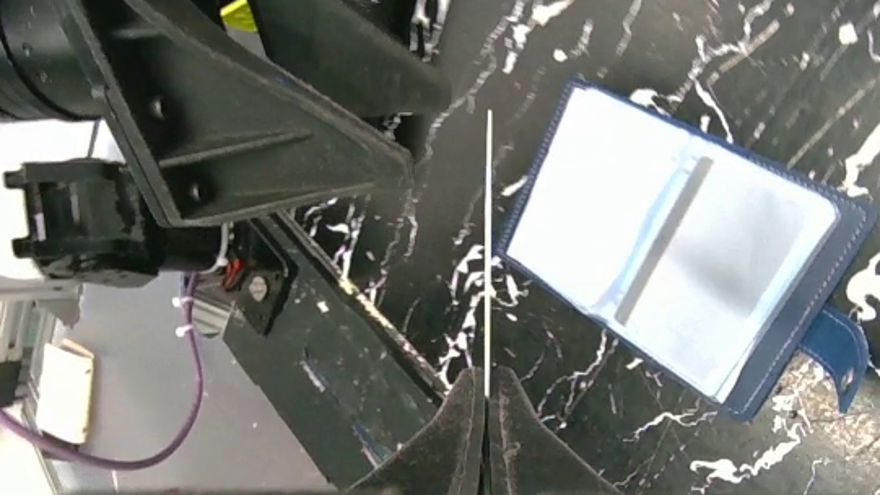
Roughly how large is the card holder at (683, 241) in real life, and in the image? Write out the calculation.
True span: about 17.5 cm
Edges: (523, 190), (861, 334)
Span in the image = sqrt((861 - 523)^2 + (334 - 190)^2) = 367 px
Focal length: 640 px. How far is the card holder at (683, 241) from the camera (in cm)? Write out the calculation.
Distance = focal length * true span / span in the image = 640 * 17.5 / 367 = 30.5 cm
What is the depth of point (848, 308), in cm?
25.4
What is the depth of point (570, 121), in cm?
32.0
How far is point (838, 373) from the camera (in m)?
0.255
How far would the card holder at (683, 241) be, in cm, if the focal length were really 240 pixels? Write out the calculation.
Distance = focal length * true span / span in the image = 240 * 17.5 / 367 = 11.4 cm
